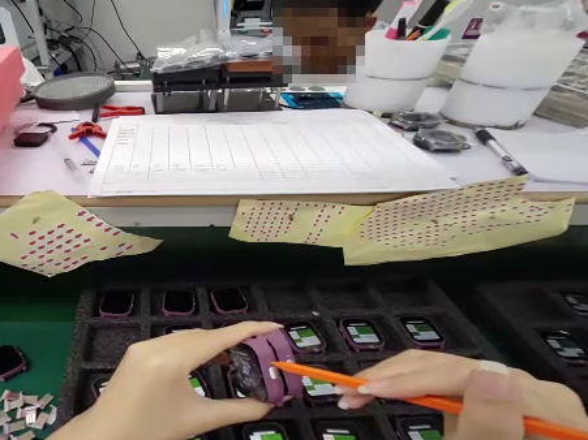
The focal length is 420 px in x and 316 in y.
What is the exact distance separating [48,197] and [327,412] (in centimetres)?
35.6

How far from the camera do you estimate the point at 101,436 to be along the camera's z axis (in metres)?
0.21

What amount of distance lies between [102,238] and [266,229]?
155mm

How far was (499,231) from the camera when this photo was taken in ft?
1.48

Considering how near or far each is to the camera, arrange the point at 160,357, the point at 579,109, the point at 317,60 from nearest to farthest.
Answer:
the point at 160,357, the point at 579,109, the point at 317,60

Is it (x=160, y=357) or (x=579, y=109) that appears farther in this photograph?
(x=579, y=109)

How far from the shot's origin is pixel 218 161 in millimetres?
387

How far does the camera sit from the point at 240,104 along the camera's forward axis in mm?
615

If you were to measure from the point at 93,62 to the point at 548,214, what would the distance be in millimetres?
3043

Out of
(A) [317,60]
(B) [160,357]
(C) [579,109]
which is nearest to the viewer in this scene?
(B) [160,357]

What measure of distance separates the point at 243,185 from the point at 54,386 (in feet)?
1.10

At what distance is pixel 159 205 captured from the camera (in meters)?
0.34

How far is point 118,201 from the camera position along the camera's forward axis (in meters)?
0.32

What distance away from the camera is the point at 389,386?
201mm

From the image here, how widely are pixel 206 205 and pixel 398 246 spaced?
19.8 centimetres

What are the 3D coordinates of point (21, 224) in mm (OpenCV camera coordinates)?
(-242, 4, 324)

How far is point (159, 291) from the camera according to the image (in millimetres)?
488

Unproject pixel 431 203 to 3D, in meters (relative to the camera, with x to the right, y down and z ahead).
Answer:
(0.107, -0.018, 0.403)

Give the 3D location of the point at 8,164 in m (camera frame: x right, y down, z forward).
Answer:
(-0.275, -0.076, 0.350)

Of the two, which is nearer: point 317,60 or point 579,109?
point 579,109

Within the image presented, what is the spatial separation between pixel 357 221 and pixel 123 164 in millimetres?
222

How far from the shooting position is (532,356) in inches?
20.37
